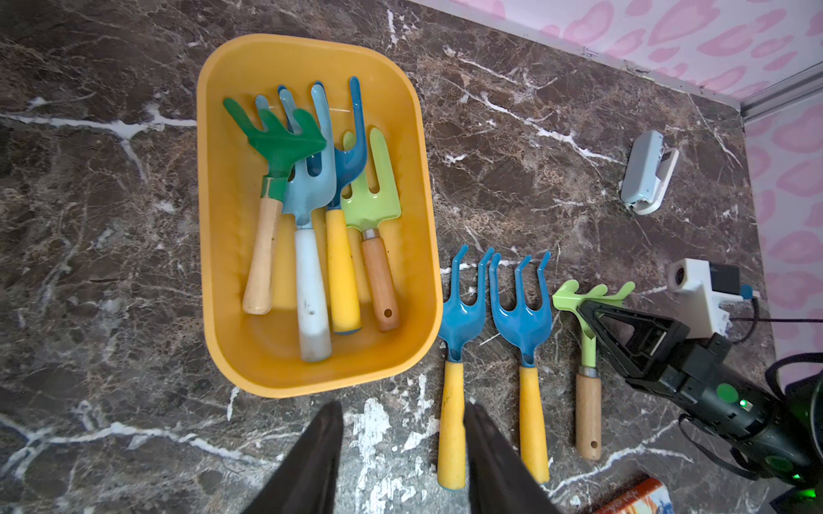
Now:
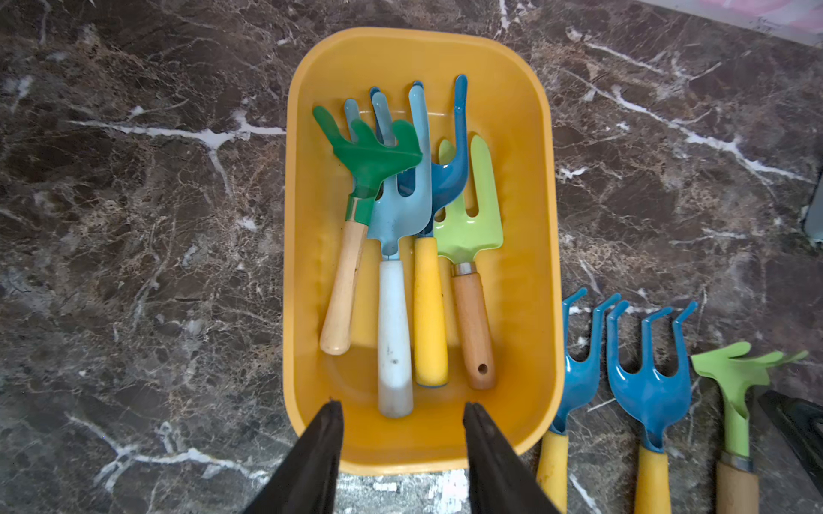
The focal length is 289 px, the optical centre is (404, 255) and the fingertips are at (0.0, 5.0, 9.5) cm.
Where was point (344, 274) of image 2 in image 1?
[262, 243]
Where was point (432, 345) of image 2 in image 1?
[345, 297]
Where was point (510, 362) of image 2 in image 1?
[411, 308]
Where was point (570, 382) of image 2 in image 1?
[463, 321]
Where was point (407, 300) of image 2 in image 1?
[321, 262]
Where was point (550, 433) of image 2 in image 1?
[447, 362]
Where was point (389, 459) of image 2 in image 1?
[306, 383]
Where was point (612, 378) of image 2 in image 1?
[495, 316]
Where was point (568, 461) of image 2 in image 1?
[464, 384]
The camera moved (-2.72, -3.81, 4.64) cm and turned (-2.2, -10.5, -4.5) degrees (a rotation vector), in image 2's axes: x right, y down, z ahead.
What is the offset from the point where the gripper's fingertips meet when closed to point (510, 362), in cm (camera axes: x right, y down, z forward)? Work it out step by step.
Same point in image 1: (411, 308)
Lens distortion: small
Corrected for the turn = (411, 308) rotated by (2.2, 10.5, 4.5) degrees = (461, 300)
Parallax in y = 300 - 362 = -62 px
Pixels from centre = 300 - 255 = 45 px
Depth = (focal length * move down - pixels from centre * move ahead) / parallax = (289 * (-3.81) - 45 * 4.64) / (-62) = (-1101.09 - 208.8) / (-62) = -1309.89 / (-62) = 21.1 cm
Right of the camera ≈ 7.8 cm
Down from the camera ≈ 7.3 cm
Offset = (right, down, depth) - fingertips = (7.8, 7.3, 21.1) - (0.0, 5.0, 9.5) = (7.8, 2.3, 11.6) cm
Would the fingertips close on that exact spot? no
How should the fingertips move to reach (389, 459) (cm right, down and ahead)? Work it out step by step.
Same point in image 1: (306, 383)
Lens distortion: small
Corrected for the turn = (306, 383) rotated by (2.2, 10.5, 4.5) degrees = (355, 359)
Parallax in y = 359 - 459 = -100 px
Pixels from centre = 359 - 255 = 104 px
Depth = (focal length * move down - pixels from centre * move ahead) / parallax = (289 * (-3.81) - 104 * 4.64) / (-100) = (-1101.09 - 482.56) / (-100) = -1583.65 / (-100) = 15.8 cm
Right of the camera ≈ -0.8 cm
Down from the camera ≈ 10.5 cm
Offset = (right, down, depth) - fingertips = (-0.8, 10.5, 15.8) - (0.0, 5.0, 9.5) = (-0.8, 5.5, 6.3) cm
Would the fingertips close on that exact spot? no
